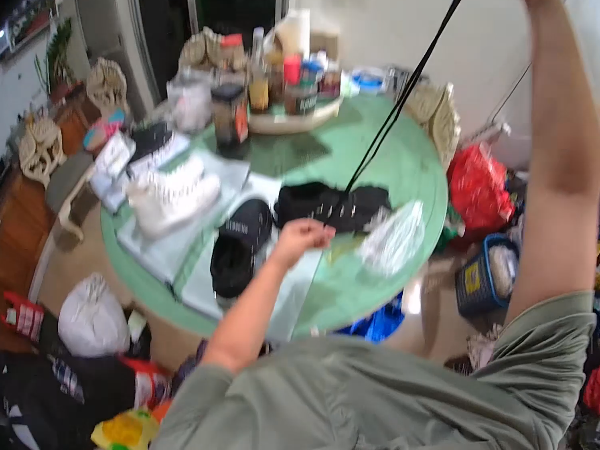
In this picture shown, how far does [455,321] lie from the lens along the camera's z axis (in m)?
1.169

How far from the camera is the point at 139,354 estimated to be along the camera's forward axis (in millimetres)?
1061

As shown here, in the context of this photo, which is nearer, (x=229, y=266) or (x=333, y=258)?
(x=229, y=266)

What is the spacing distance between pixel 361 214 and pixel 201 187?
1.419 ft

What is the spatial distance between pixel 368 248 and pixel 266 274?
0.254 m

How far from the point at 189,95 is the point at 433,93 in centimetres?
96.7

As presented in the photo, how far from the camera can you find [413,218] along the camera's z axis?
1.907ft

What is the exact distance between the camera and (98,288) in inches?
37.33

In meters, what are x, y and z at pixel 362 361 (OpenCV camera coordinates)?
(0.072, 0.166, 0.258)

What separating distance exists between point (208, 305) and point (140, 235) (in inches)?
11.86

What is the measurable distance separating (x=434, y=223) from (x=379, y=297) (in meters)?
0.295

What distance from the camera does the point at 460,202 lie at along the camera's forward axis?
1248mm

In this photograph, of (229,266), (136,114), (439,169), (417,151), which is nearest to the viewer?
(229,266)

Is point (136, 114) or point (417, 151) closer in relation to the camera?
point (417, 151)

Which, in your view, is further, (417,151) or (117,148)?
(417,151)

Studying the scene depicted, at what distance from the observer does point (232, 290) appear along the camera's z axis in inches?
18.86

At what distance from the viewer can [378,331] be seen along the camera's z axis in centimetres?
96.9

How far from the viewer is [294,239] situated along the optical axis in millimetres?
443

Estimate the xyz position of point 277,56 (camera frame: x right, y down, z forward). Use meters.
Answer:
(-0.097, -0.630, 0.769)

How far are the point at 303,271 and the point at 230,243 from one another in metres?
0.189

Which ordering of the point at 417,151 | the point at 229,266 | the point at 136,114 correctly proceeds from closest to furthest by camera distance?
the point at 229,266 → the point at 417,151 → the point at 136,114

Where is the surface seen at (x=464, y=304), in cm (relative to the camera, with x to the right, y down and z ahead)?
(95.3, 46.5, 115.9)

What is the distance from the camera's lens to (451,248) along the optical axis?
1.443m
